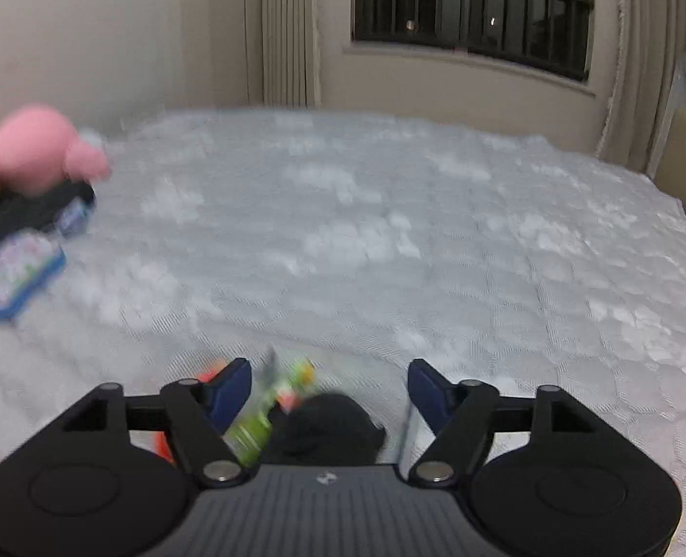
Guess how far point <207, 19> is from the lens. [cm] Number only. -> 128.6
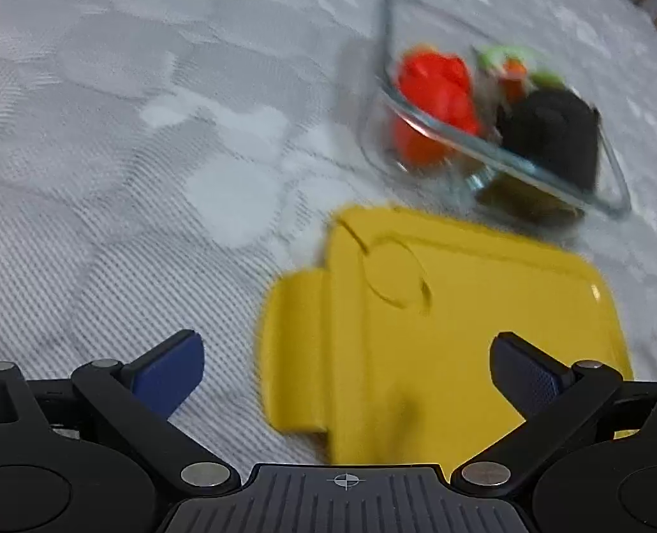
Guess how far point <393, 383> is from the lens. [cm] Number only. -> 18.7
